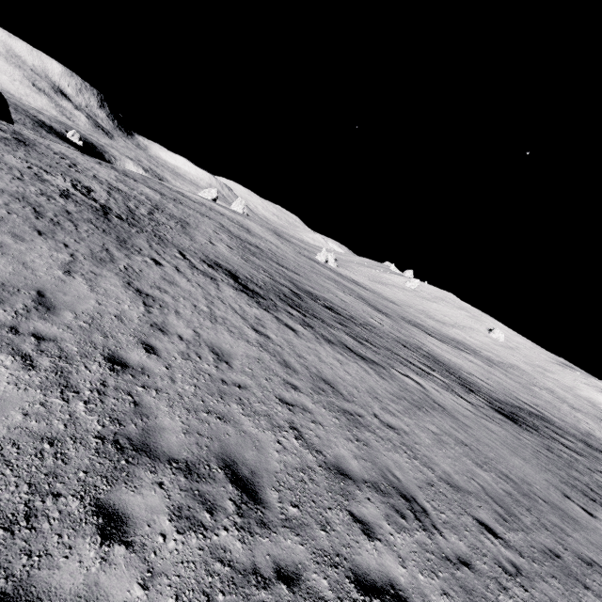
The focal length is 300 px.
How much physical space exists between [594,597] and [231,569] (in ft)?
29.2

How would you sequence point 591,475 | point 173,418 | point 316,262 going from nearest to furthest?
point 173,418
point 591,475
point 316,262

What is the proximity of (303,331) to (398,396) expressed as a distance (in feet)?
17.0

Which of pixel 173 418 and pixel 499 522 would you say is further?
pixel 499 522

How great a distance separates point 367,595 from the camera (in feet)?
14.1

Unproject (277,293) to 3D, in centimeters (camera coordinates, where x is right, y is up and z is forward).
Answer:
(-158, 46, 1977)

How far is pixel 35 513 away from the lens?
328 cm

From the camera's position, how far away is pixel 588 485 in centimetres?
1502

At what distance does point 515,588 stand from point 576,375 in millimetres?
79560

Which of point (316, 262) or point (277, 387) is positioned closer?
point (277, 387)

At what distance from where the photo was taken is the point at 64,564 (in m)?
3.02

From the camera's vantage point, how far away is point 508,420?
1953cm

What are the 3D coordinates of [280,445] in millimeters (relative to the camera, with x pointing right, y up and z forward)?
(-424, -3024, 6305)

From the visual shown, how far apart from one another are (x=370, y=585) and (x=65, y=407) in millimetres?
5296

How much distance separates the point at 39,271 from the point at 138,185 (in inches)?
1240

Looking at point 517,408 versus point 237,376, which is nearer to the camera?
point 237,376

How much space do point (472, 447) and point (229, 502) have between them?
36.4ft

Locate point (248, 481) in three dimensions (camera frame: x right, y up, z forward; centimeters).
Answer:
(-88, -303, 507)

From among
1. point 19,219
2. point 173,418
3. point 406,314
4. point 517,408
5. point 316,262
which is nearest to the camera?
point 173,418

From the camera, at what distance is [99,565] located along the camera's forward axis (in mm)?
3145

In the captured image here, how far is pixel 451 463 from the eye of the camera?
958cm

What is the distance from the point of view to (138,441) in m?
4.71

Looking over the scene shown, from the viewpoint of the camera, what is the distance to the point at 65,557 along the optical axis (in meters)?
3.07
